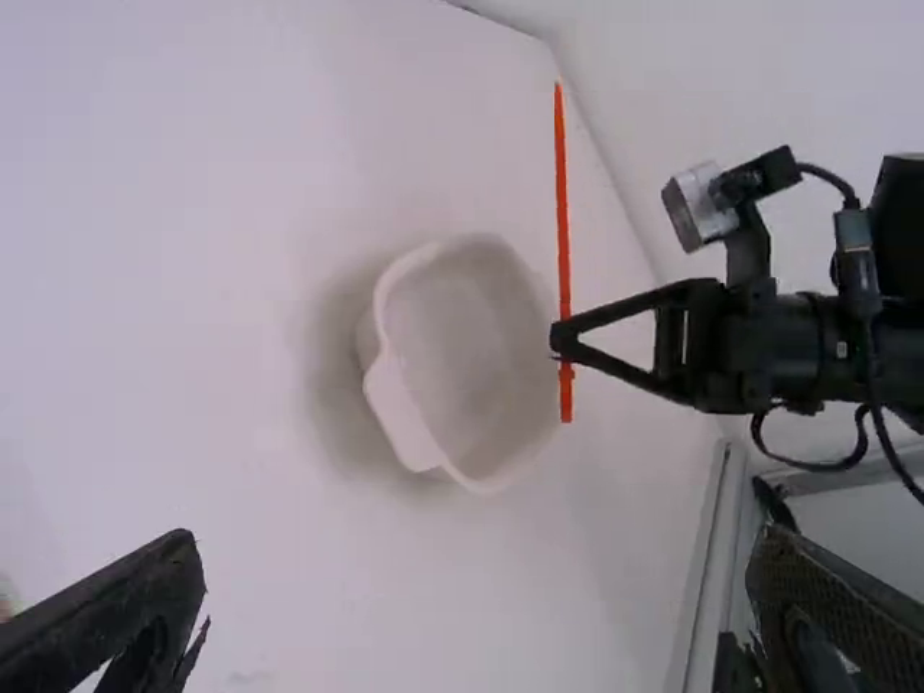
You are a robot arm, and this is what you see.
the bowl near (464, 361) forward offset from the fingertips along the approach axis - 0.287 metres
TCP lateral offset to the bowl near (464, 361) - left by 0.008 metres
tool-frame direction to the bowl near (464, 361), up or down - down
